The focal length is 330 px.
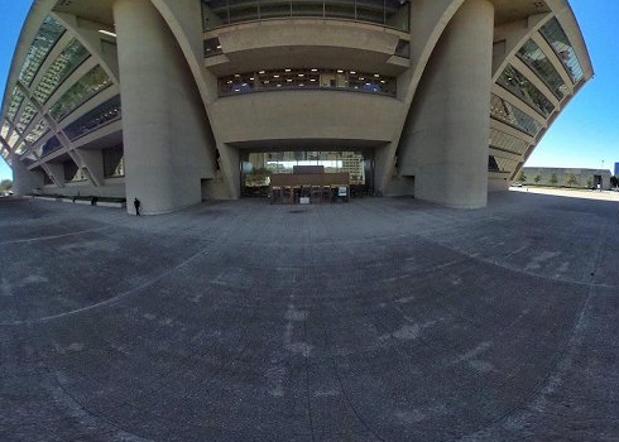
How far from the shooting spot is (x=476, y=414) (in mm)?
4286

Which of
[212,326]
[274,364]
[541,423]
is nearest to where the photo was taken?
[541,423]

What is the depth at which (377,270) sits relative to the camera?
9.38 m

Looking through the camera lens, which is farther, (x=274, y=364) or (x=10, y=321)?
(x=10, y=321)

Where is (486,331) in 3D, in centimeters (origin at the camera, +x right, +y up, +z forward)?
(333, -202, 627)

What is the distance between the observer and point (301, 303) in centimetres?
760

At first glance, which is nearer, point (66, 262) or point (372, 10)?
point (66, 262)

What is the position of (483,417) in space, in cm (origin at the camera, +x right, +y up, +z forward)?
(215, -238, 425)

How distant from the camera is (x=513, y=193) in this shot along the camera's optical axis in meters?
35.5

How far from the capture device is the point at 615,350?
561 centimetres

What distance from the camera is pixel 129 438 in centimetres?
410

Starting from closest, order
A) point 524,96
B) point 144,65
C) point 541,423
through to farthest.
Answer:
point 541,423 < point 144,65 < point 524,96

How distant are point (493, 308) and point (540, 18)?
2897 centimetres

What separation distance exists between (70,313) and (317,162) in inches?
989

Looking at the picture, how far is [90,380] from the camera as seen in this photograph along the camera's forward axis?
17.1ft

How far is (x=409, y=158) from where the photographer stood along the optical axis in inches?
1070

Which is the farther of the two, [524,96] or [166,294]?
[524,96]

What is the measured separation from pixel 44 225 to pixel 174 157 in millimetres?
7960

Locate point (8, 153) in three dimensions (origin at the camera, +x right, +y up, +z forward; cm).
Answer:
(-5335, 1237, 5934)

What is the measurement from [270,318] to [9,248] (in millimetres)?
12569

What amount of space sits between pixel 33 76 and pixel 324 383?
48523 millimetres

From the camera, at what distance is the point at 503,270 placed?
9.22m

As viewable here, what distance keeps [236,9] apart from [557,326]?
1008 inches
